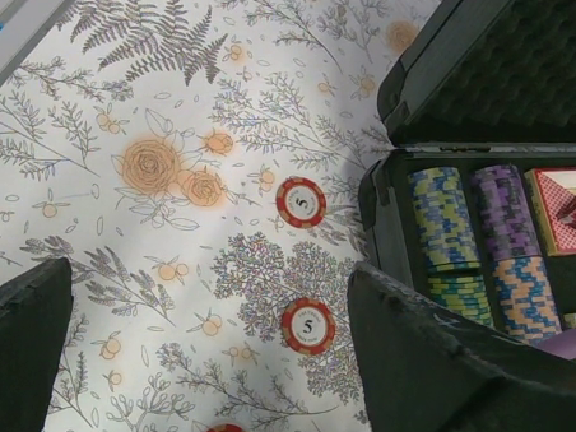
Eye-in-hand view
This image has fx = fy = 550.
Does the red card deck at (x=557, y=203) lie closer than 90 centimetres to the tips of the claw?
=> yes
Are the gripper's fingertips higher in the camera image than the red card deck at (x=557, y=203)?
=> No.
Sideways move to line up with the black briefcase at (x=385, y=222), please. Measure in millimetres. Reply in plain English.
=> The off-center distance of the black briefcase at (x=385, y=222) from the gripper centerline is 123 millimetres to the right.
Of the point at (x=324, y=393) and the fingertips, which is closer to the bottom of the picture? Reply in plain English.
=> The point at (x=324, y=393) is nearer the bottom of the picture than the fingertips.
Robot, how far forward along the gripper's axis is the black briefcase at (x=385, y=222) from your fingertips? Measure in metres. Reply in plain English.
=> The remaining forward travel before the fingers are even with the black briefcase at (x=385, y=222) is 0.156 metres.
